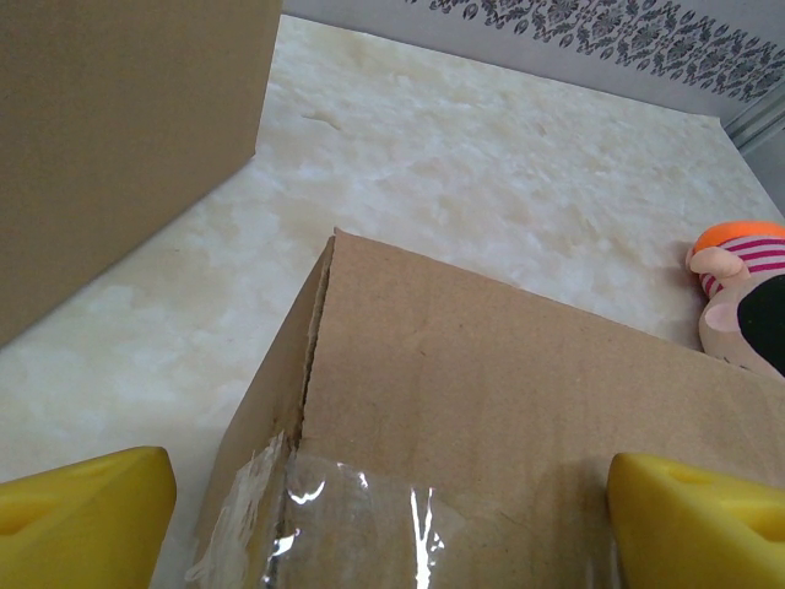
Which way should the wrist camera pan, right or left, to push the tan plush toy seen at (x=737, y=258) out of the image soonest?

Left.

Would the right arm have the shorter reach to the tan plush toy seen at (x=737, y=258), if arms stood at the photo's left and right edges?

Yes.

